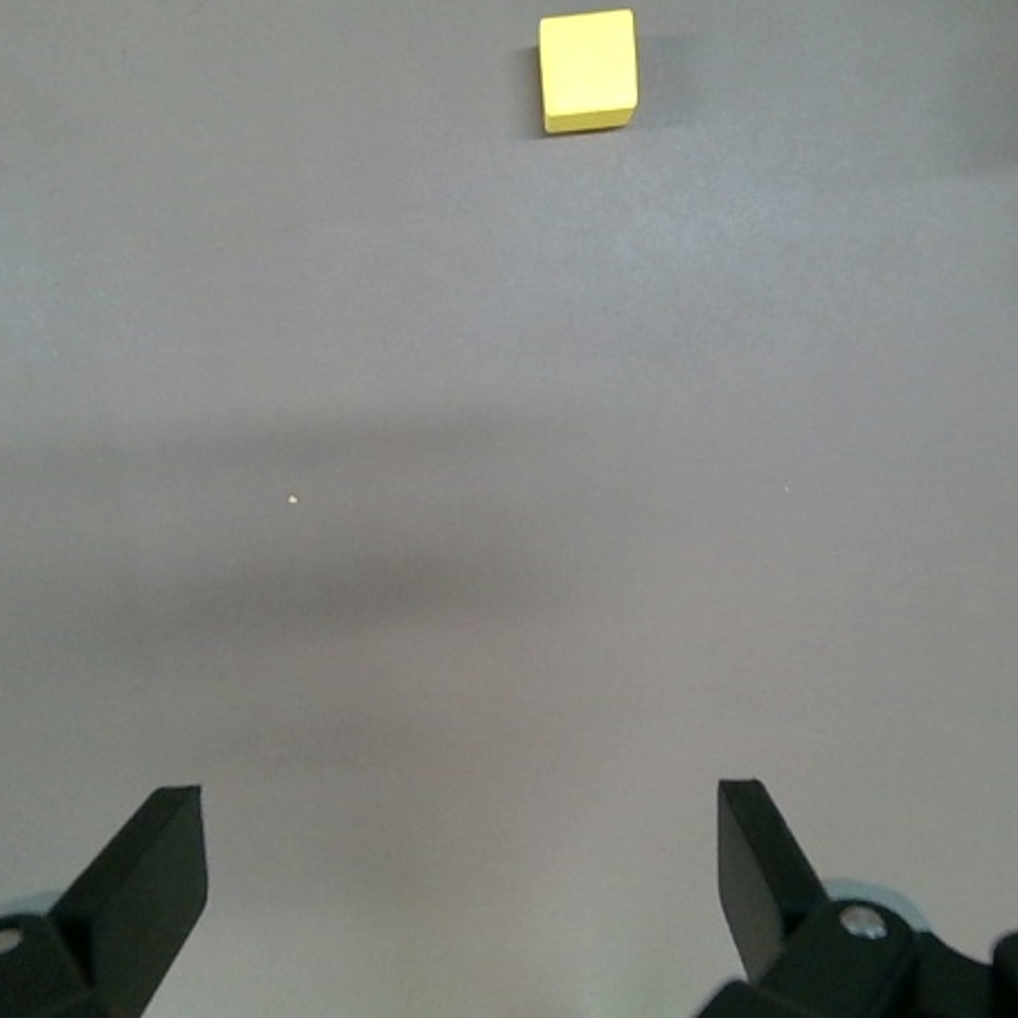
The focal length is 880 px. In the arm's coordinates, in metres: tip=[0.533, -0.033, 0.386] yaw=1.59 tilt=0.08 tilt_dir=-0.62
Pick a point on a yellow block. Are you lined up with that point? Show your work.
Yellow block: at (586, 50)
Where the gripper would land: (525, 464)
Gap right in the picture ≈ 0.036 m
Gap up in the picture ≈ 0.227 m
Picture right, in the arm's axes = (cos(yaw), sin(yaw)) = (cos(1.59), sin(1.59)) = (-0.019, 1.000)
Picture up, in the arm's axes = (-sin(yaw), cos(yaw)) = (-1.000, -0.019)
Move = gap right × picture right + gap up × picture up = 0.036 × (-0.019, 1.000) + 0.227 × (-1.000, -0.019) = (-0.228, 0.032) m
Target = tip + move = (0.533, -0.033) + (-0.228, 0.032) = (0.305, -0.001) m
Length of the move = √((-0.228)² + 0.032²) = 0.230 m
Lined up (within 0.02 m)? 0.230 ≥ 0.02, so no
